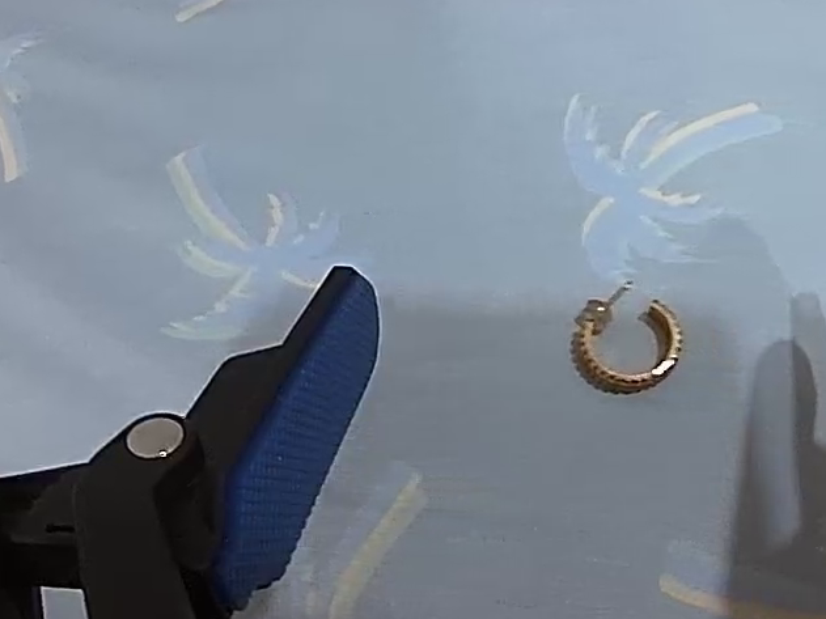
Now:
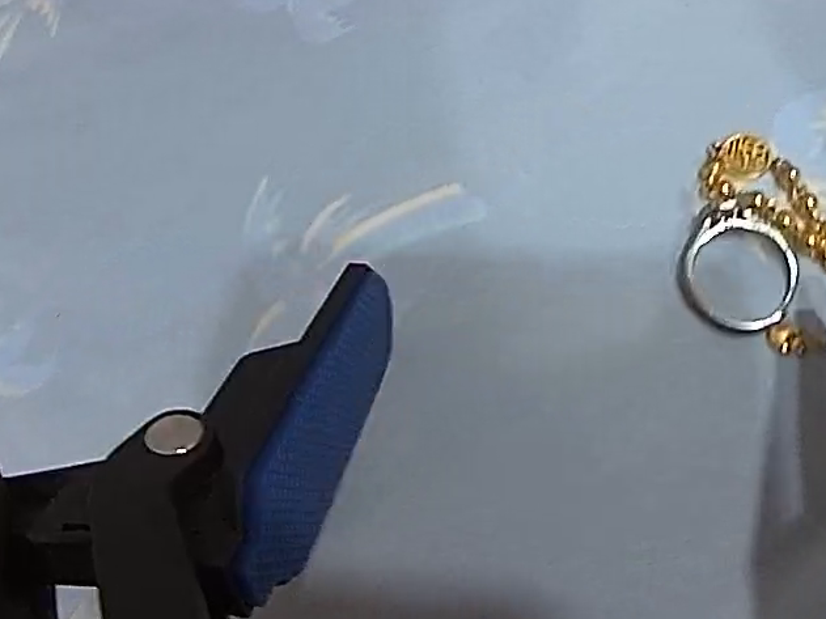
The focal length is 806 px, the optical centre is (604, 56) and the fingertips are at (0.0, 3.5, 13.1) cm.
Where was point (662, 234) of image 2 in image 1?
out of view
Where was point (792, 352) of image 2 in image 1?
out of view
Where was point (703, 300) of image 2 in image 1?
out of view
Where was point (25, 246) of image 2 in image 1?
[320, 155]
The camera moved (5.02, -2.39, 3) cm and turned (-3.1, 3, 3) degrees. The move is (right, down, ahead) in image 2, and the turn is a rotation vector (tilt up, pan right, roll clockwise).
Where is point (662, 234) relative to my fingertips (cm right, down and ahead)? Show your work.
Match in image 1: out of view, so can't triangulate
Estimated depth: about 13.9 cm
Right of the camera = (x - centre x) * depth / focal length = (662 - 604) * 13.9 / 806 = 1.0 cm
Down from the camera = (y - centre y) * depth / focal length = (234 - 56) * 13.9 / 806 = 3.1 cm
From the fingertips = (right, down, depth) - fingertips = (1.0, 3.1, 13.9) - (0.0, 3.5, 13.1) = (1.0, -0.4, 0.8) cm
If I closed now, would that point be between the fingertips? maybe
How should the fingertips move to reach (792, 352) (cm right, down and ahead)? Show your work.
Match in image 1: out of view, so can't triangulate
Estimated depth: about 12.4 cm
Right of the camera: about 3.1 cm
Down from the camera: about 4.9 cm
From the fingertips = (right, down, depth) - fingertips = (3.1, 4.9, 12.4) - (0.0, 3.5, 13.1) = (3.1, 1.4, -0.7) cm
If I closed now, would that point be between the fingertips? maybe
